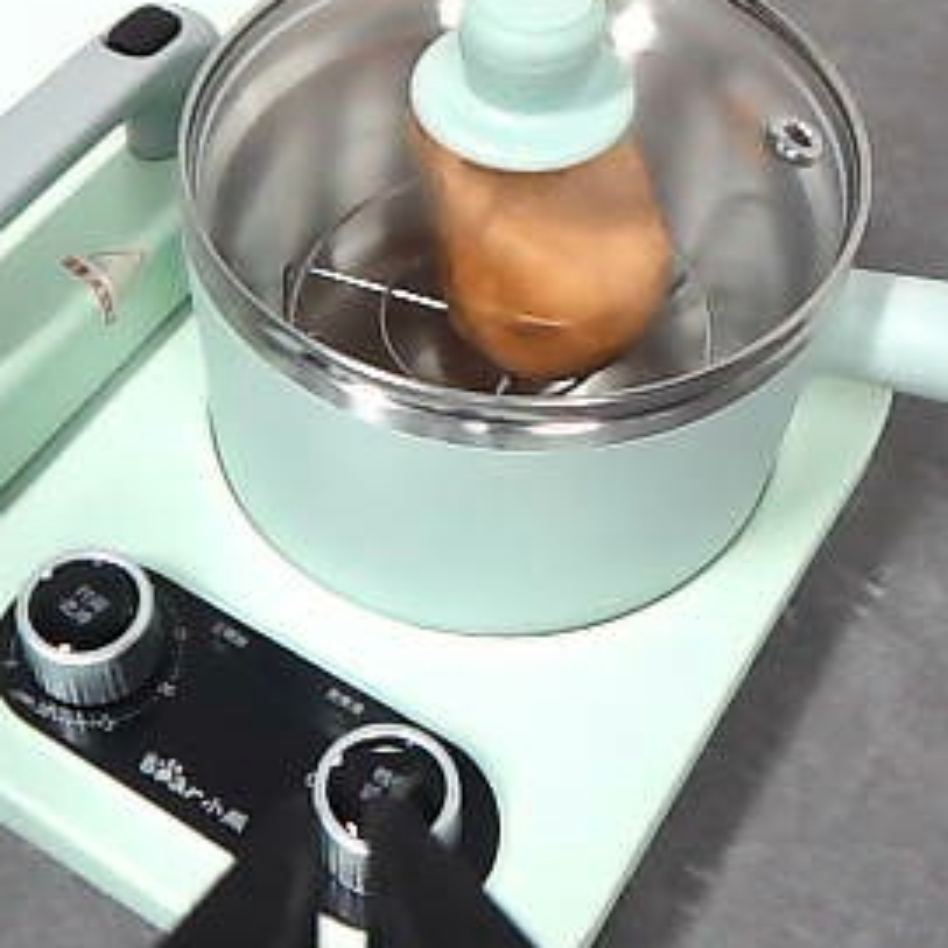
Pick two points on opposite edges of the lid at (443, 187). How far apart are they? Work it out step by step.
Real size: about 15.2 cm
Endpoints: (187, 187), (865, 187)
Size in the image = 865 - 187 = 678 px
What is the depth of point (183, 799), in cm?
36.1
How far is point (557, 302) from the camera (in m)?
0.36
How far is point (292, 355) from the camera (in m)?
0.33
